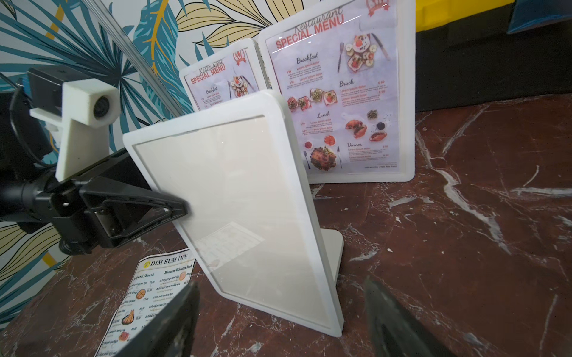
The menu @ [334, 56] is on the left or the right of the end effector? right
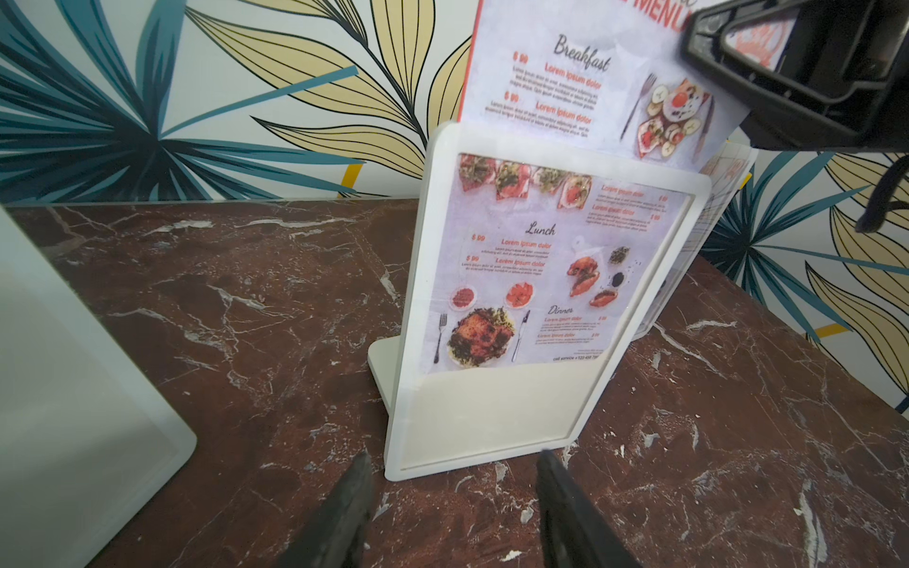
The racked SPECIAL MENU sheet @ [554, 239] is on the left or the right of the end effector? right
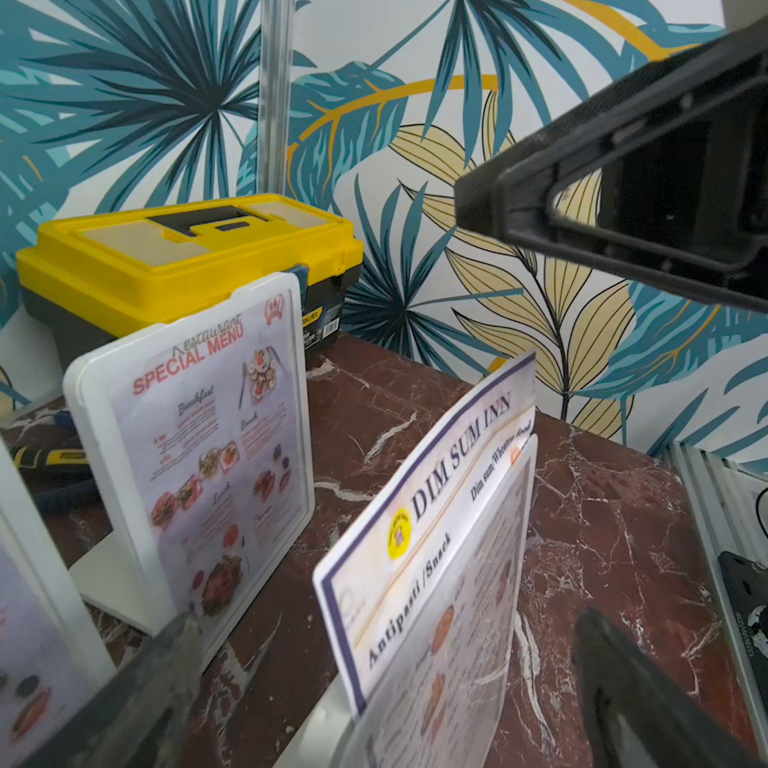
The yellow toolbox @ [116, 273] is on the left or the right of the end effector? left
